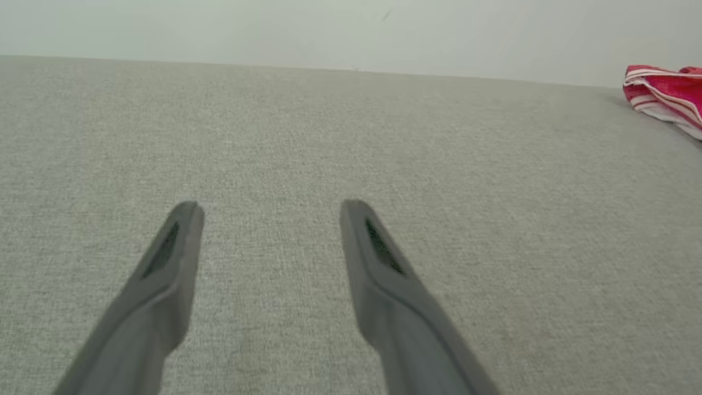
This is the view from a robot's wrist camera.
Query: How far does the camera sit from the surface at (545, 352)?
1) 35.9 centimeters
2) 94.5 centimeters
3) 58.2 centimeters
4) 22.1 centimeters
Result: 4) 22.1 centimeters
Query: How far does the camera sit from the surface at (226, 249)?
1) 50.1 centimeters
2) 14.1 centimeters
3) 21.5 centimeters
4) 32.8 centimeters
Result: 3) 21.5 centimeters
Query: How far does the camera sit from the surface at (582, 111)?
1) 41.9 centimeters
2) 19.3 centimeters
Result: 1) 41.9 centimeters
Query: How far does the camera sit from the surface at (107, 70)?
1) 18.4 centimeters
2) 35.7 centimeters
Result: 2) 35.7 centimeters
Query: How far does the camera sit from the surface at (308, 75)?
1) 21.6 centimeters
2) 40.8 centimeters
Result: 2) 40.8 centimeters
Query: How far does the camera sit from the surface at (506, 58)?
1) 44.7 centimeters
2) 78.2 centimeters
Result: 2) 78.2 centimeters
